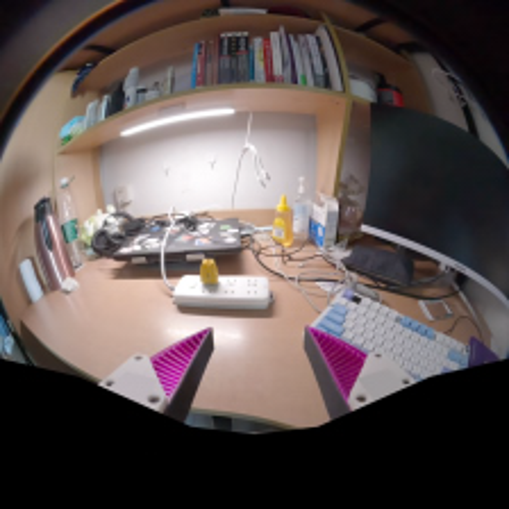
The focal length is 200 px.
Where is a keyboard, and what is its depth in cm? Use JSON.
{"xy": [387, 332], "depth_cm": 23.1}
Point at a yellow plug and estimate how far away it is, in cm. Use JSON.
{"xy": [210, 271], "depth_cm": 35.8}
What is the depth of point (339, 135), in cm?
43.1
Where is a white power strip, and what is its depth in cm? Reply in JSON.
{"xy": [223, 291], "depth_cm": 35.2}
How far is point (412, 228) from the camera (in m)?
0.35
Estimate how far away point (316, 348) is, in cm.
11.4
